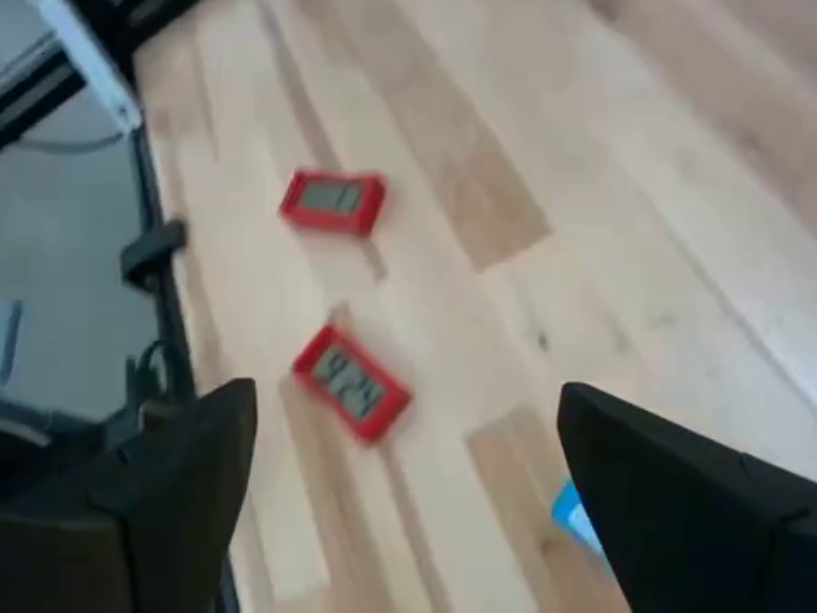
grip width for the red clock at pixel (336,368)	32 mm
the red clock at pixel (336,368) observed depth	300 mm
